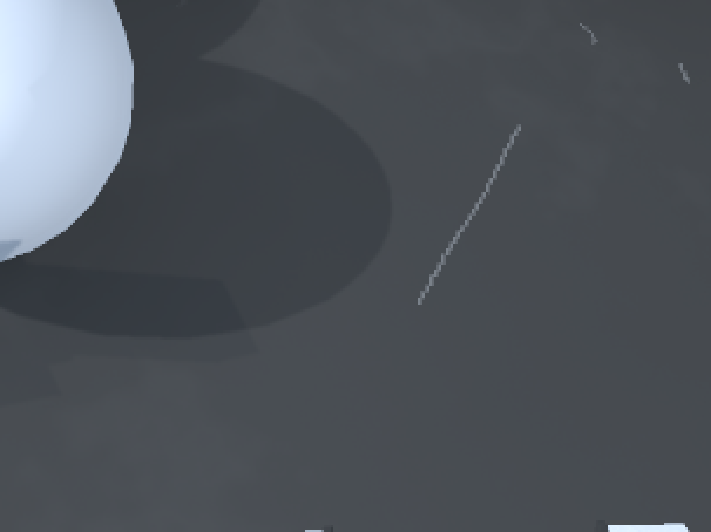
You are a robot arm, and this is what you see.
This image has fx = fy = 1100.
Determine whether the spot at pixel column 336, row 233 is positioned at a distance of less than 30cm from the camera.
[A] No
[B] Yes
[B]
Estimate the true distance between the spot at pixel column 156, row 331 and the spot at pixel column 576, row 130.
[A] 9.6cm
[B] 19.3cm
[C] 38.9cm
[A]
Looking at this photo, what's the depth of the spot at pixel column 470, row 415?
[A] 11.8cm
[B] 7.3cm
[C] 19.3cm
[C]
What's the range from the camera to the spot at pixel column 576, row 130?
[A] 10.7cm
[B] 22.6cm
[B]
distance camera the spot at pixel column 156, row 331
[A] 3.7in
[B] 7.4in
[B]
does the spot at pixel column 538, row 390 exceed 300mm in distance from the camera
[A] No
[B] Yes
[A]
